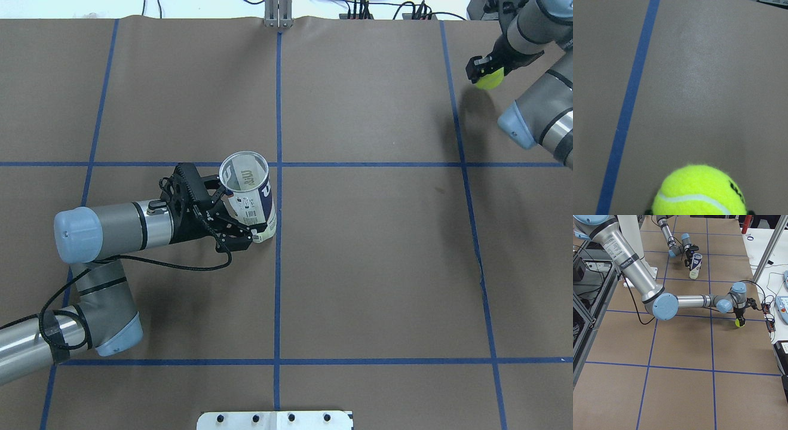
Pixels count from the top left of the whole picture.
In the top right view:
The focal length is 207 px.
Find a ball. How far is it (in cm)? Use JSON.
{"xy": [699, 190], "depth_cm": 13.1}
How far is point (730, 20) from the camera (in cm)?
22.2
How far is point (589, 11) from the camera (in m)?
0.202
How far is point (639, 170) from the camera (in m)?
0.177
